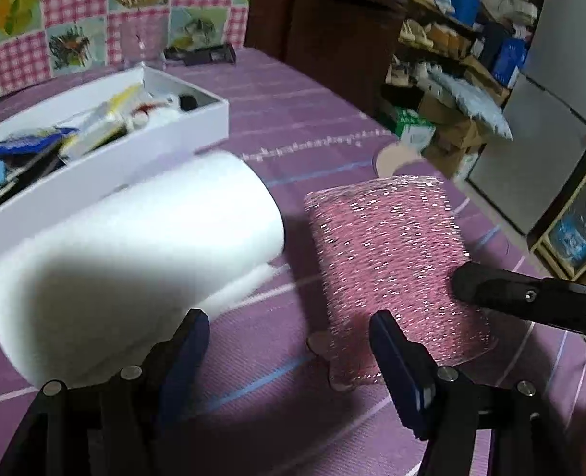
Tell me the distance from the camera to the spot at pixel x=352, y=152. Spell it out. twenty-eight centimetres
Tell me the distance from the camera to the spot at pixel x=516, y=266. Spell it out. twenty-two centimetres
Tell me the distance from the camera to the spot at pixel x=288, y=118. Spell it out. thirty-two centimetres
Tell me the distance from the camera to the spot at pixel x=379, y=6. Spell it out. fifty-nine centimetres
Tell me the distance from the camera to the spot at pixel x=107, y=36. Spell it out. thirty-seven centimetres
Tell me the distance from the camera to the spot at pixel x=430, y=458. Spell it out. four centimetres
